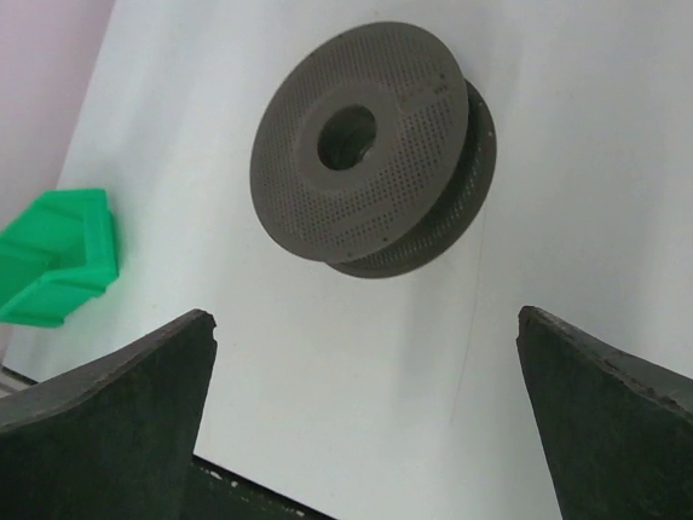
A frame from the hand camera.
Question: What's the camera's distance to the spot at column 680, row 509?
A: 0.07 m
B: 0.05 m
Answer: A

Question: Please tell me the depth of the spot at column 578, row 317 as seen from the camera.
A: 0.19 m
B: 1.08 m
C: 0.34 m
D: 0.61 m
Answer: C

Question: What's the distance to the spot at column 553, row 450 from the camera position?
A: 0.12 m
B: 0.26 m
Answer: A

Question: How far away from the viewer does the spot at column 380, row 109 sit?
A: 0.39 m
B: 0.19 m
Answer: A

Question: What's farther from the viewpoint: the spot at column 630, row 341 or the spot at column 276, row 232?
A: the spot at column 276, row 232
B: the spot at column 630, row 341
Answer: A

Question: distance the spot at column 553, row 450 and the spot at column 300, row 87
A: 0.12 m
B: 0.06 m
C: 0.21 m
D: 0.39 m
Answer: D

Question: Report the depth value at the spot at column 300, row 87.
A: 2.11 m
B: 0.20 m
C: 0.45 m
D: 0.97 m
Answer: C

